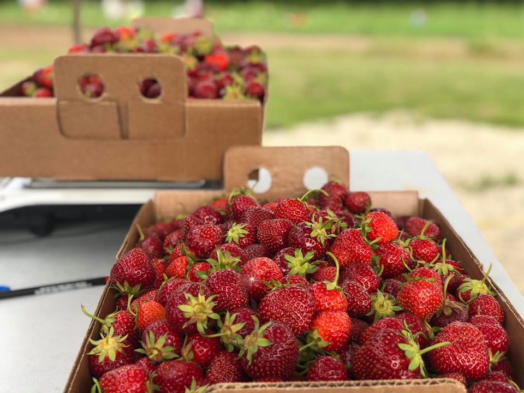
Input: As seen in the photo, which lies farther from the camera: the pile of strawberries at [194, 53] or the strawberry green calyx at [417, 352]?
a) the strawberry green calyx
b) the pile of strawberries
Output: b
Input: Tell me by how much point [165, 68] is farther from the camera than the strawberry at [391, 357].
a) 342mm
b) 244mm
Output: b
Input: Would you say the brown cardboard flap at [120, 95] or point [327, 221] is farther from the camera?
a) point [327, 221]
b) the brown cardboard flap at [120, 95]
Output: b
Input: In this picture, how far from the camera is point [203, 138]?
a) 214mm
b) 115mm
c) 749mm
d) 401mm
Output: c
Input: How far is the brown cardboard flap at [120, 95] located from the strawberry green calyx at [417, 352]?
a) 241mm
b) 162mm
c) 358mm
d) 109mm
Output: c
